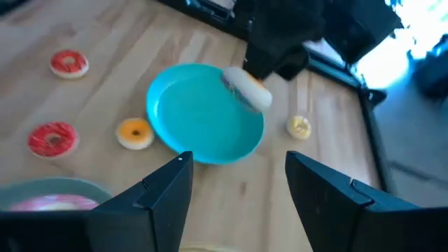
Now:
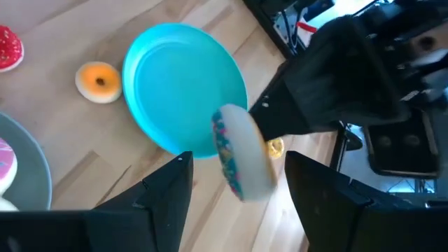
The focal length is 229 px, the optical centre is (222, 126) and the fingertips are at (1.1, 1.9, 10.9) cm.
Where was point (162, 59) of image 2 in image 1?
[174, 98]
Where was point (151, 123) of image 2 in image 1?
[186, 147]
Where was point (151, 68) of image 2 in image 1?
[168, 107]
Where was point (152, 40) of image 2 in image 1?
[161, 87]
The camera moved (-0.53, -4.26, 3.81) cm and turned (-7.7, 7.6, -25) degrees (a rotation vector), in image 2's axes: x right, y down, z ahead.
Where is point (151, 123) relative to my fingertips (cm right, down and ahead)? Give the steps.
Same point in image 1: (186, 147)
Lens distortion: small
Without the rotation = (186, 147) rotated by (7.7, -7.6, 25) degrees = (156, 93)
Parallax in y = 93 - 123 = -30 px
Pixels from centre = 93 - 126 = -33 px
Depth = (focal length · move down - pixels from centre · move ahead) / parallax = (229 · (-4.26) - (-33) · 3.81) / (-30) = (-975.54 - (-125.73)) / (-30) = -849.81 / (-30) = 28.3 cm
Right of the camera = (x - centre x) · depth / focal length = (151 - 222) · 28.3 / 229 = -8.8 cm
Down from the camera = (y - centre y) · depth / focal length = (123 - 126) · 28.3 / 229 = -0.4 cm
From the fingertips = (right, down, depth) - fingertips = (-8.8, -0.4, 28.3) - (1.1, 1.9, 10.9) = (-9.9, -2.3, 17.4) cm
Between the fingers? no
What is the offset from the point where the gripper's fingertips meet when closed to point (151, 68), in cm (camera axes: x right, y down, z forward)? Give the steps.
Same point in image 1: (168, 107)
Lens distortion: small
Without the rotation = (168, 107) rotated by (7.7, -7.6, 25) degrees = (155, 46)
Parallax in y = 46 - 68 = -22 px
Pixels from centre = 46 - 126 = -80 px
Depth = (focal length · move down - pixels from centre · move ahead) / parallax = (229 · (-4.26) - (-80) · 3.81) / (-22) = (-975.54 - (-304.8)) / (-22) = -670.74 / (-22) = 30.5 cm
Right of the camera ≈ -9.6 cm
Down from the camera ≈ -7.9 cm
From the fingertips = (right, down, depth) - fingertips = (-9.6, -7.9, 30.5) - (1.1, 1.9, 10.9) = (-10.7, -9.8, 19.6) cm
Between the fingers? no
